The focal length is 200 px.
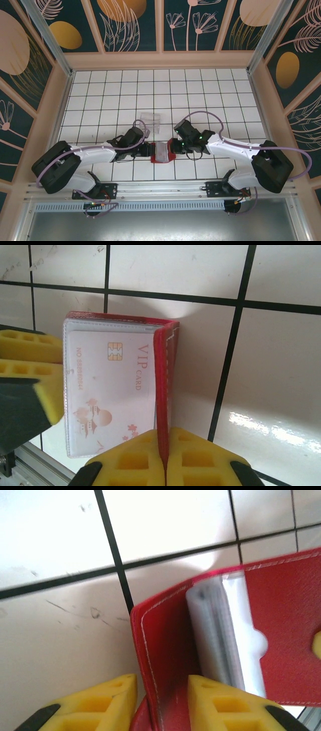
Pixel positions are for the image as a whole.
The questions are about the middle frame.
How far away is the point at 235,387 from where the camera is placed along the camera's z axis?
12.0 cm

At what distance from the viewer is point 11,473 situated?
0.991 ft

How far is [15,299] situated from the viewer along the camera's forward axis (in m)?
0.216

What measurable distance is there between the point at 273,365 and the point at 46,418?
0.138 m

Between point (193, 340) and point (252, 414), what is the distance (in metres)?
0.057

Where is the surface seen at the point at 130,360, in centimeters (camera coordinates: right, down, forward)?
(-1.8, -0.4, 12.1)

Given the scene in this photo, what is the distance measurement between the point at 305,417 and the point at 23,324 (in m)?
0.267

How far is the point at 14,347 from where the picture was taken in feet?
0.451

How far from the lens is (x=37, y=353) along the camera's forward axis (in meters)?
0.147

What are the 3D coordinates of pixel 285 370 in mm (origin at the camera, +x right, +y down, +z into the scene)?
(67, 2, 106)

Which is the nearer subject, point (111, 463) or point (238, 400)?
point (111, 463)

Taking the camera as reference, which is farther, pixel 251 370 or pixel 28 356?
pixel 28 356

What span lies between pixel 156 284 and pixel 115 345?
0.051 m

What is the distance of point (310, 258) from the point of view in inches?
3.63

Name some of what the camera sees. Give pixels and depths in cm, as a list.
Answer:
- card holder (163, 370): 7.0 cm

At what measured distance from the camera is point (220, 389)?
0.125m

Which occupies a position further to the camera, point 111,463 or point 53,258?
point 53,258

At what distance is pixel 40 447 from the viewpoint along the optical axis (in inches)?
9.96
